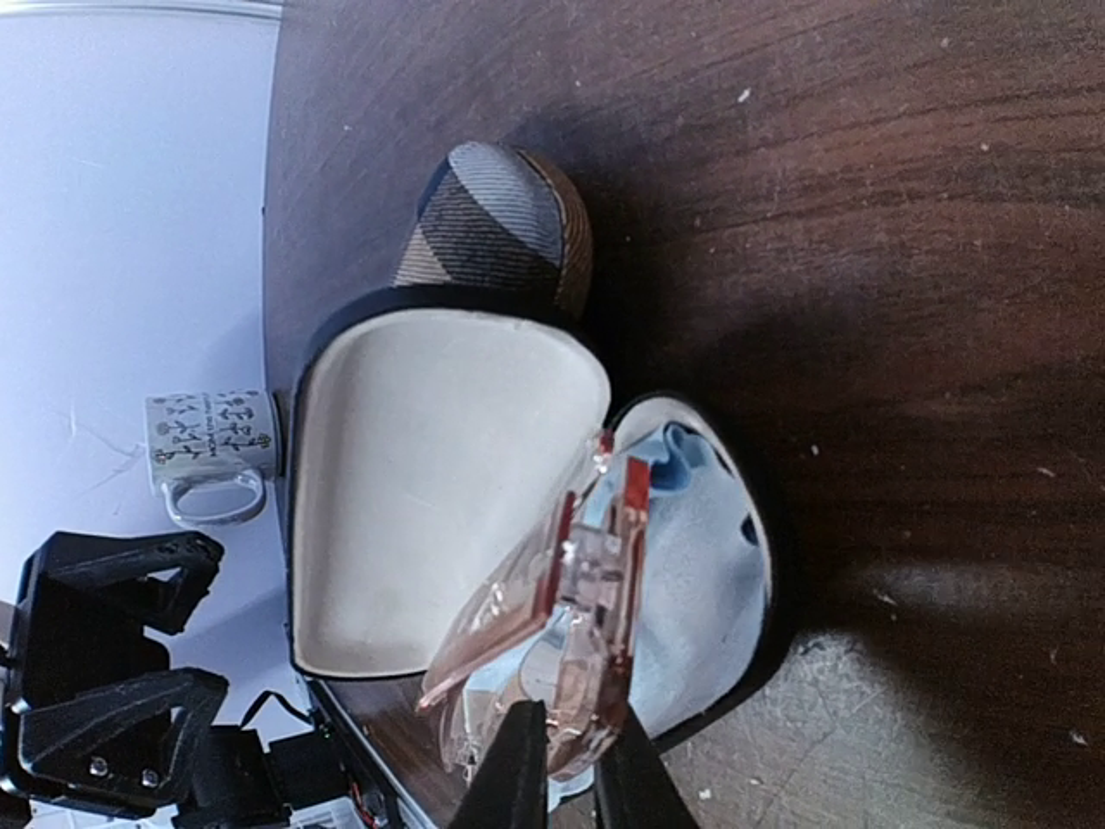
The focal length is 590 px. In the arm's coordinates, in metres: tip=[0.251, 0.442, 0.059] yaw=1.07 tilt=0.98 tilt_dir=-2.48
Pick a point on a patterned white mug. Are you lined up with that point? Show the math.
Patterned white mug: pixel (209, 439)
Going straight down, the gripper lands at: (730, 648)
Error right in the picture: about -0.434 m
Error up in the picture: about 0.011 m
Picture right, in the arm's axes = (cos(yaw), sin(yaw)) = (cos(1.07), sin(1.07)) = (0.480, 0.877)
Picture up, in the arm's axes = (-sin(yaw), cos(yaw)) = (-0.877, 0.480)
Move = error right * picture right + error up * picture up = -0.434 * (0.480, 0.877) + 0.011 * (-0.877, 0.480) = (-0.218, -0.375) m
Goal = tip + move = (0.251, 0.442) + (-0.218, -0.375) = (0.033, 0.067) m
Length of the move = sqrt((-0.218)^2 + (-0.375)^2) = 0.434 m
Lined up (within 0.02 m)? 0.434 >= 0.02, so no
